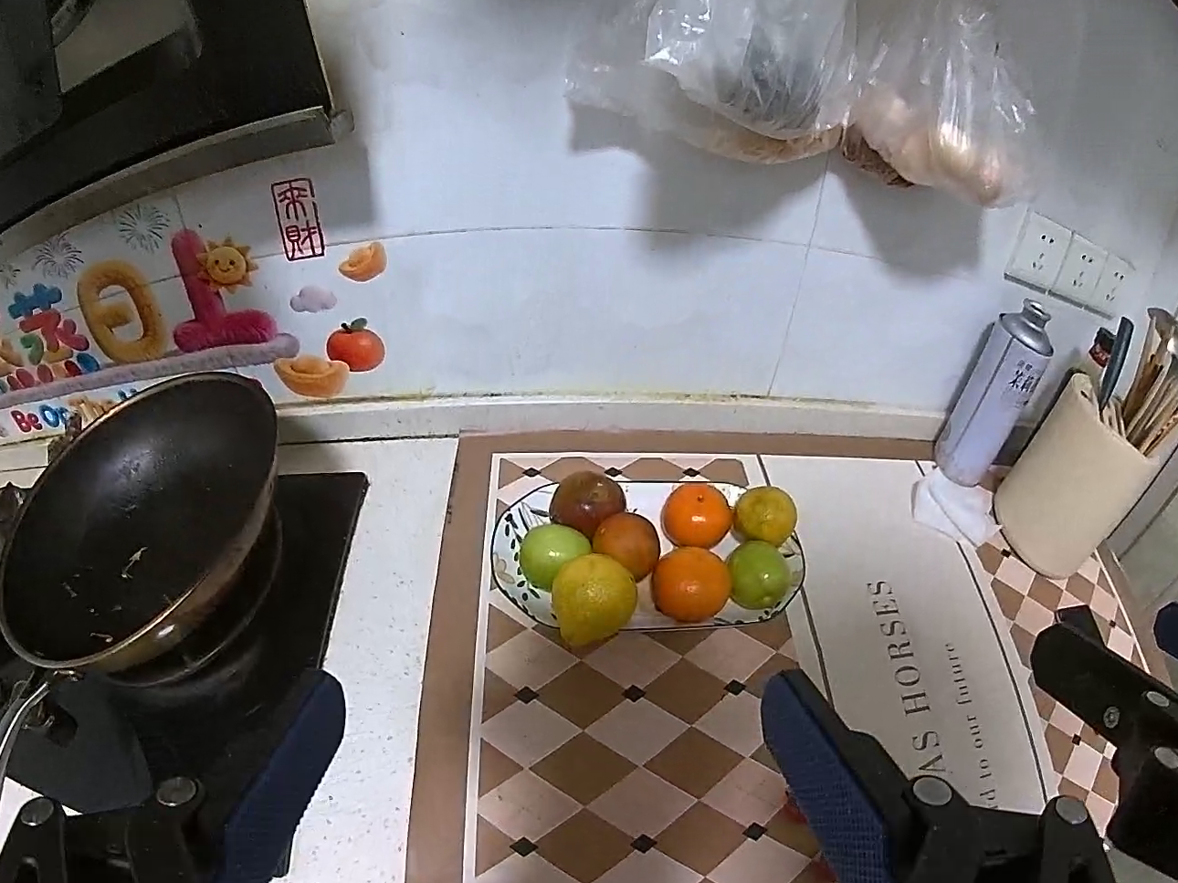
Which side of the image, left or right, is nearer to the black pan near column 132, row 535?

left

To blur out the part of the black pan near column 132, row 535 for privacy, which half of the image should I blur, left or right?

left

